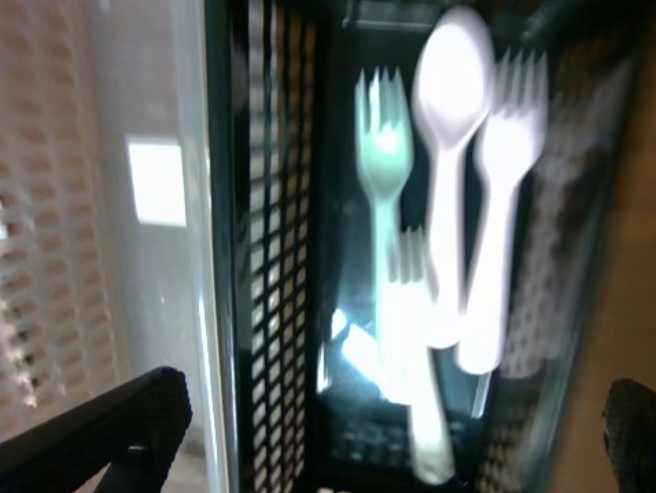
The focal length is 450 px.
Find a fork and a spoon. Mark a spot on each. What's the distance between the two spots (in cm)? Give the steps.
Fork: pixel (511, 139), depth ≈ 19.4 cm
Spoon: pixel (453, 84), depth ≈ 18.8 cm
Difference across the image ≈ 3.4 cm
Depth difference = 19.4 - 18.8 = 0.6 cm
Total distance = √(difference across the image² + depth difference²) = √(3.4² + 0.6²) = 3.5 cm
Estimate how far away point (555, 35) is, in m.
0.189
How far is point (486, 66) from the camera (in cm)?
18.7
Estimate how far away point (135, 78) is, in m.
0.228
